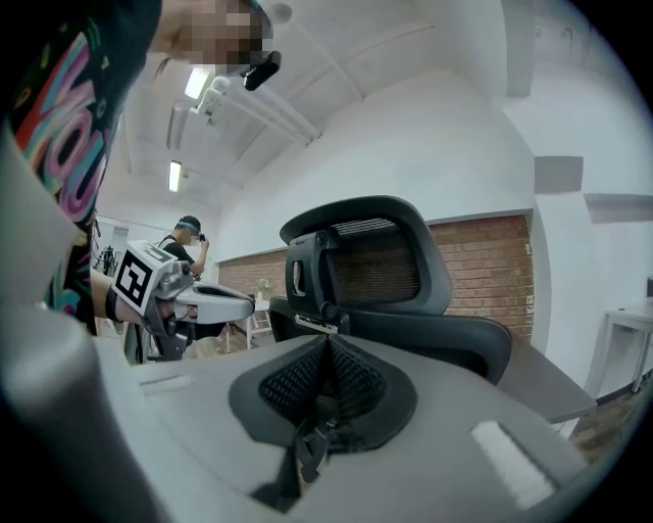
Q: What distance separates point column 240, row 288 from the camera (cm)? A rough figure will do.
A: It's about 271 cm away.
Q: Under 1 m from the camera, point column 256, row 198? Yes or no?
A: no
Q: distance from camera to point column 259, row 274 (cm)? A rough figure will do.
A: About 230 cm.
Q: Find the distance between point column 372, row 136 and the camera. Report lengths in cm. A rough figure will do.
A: Close to 115 cm.
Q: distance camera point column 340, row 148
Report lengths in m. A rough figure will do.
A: Maybe 1.37 m.
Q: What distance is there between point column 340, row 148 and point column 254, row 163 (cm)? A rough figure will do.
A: Around 189 cm, point to point.
